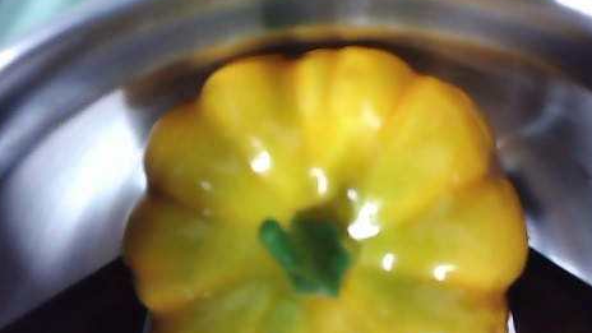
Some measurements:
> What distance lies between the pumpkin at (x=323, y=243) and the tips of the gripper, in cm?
3.8cm
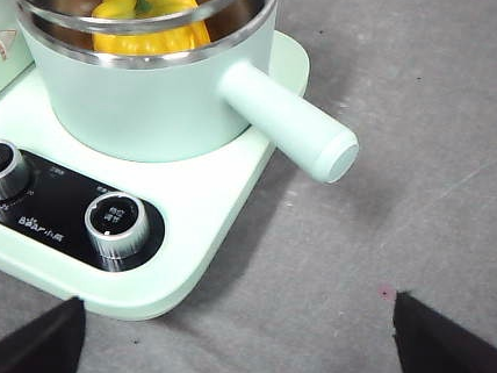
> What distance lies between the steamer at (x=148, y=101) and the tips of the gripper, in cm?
19.1cm
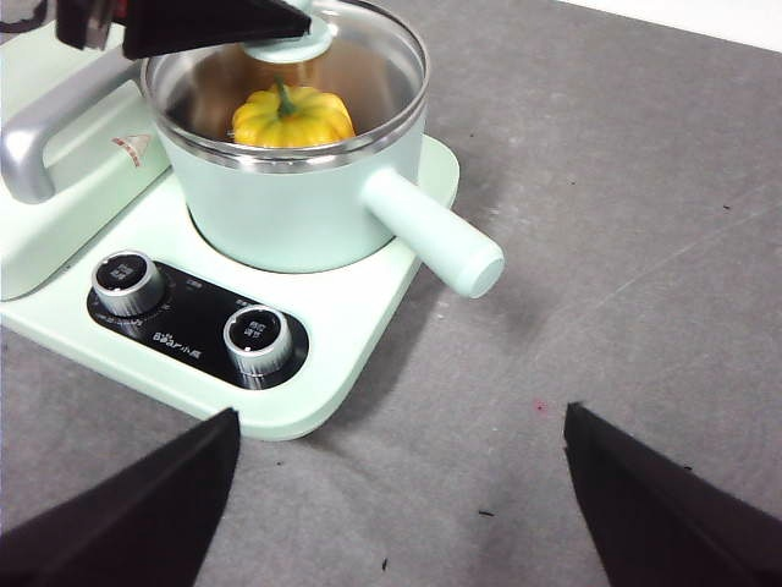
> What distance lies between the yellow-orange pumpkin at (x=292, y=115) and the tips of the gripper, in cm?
27.0cm
